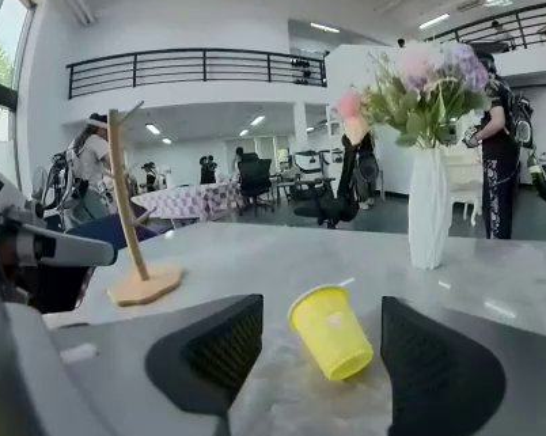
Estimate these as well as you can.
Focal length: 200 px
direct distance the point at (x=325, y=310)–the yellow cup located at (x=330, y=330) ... 0.02 m
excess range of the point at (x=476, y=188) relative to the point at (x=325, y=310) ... 1.44 m
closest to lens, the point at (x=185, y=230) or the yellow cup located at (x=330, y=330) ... the yellow cup located at (x=330, y=330)
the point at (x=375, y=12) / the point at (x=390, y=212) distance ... 7.29 m
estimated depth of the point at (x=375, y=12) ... 4.43 m
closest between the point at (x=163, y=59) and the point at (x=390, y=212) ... the point at (x=390, y=212)
